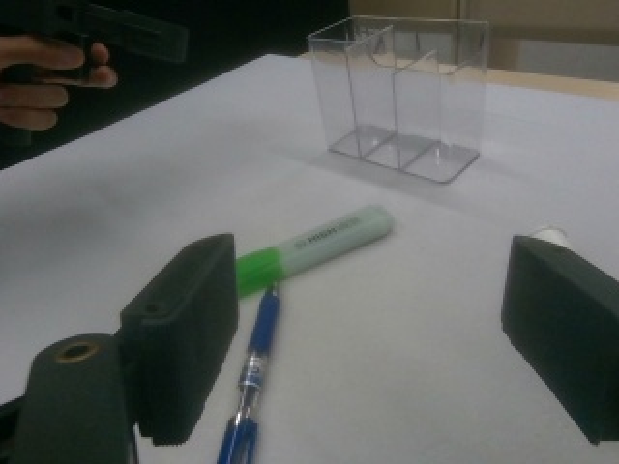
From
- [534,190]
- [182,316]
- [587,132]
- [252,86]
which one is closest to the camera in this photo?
[182,316]

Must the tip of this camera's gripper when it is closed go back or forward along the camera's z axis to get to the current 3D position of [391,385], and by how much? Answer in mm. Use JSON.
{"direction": "forward", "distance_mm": 87}

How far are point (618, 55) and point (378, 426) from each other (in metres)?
2.032

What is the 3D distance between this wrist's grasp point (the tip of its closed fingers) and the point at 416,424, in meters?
0.110

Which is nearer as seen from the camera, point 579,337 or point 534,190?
point 579,337

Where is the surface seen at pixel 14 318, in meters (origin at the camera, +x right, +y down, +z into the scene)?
(-0.194, 0.057, 0.286)

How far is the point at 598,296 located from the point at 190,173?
0.381 metres

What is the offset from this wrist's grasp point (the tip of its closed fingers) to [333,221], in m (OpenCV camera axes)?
(0.002, -0.014, 0.173)

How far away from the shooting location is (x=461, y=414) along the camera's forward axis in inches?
7.13

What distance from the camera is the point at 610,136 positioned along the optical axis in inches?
12.99

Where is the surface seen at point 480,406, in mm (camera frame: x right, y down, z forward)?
(76, 78, 182)

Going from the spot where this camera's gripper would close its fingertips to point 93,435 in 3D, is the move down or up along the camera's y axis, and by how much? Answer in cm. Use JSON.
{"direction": "down", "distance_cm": 1.7}

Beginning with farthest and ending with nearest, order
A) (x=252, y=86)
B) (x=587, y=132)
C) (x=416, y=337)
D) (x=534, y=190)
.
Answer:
(x=252, y=86) > (x=587, y=132) > (x=534, y=190) > (x=416, y=337)

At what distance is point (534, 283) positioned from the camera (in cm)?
8.3

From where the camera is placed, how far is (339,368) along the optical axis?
211 millimetres

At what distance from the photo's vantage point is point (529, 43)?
5.351ft

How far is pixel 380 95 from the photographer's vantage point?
0.311 meters

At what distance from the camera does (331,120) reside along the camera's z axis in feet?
1.207

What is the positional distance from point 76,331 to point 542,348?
10.52 inches

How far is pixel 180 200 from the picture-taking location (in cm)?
36.9

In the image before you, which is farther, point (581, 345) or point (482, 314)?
point (482, 314)

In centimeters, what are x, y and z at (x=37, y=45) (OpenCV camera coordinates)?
(-17.9, -12.3, 28.5)

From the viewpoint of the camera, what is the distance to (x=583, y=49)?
1.590m

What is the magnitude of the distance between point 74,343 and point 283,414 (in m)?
0.149

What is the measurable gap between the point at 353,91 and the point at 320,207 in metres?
0.095

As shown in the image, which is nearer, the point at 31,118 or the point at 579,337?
the point at 579,337

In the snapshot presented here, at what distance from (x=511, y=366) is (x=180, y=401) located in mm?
174
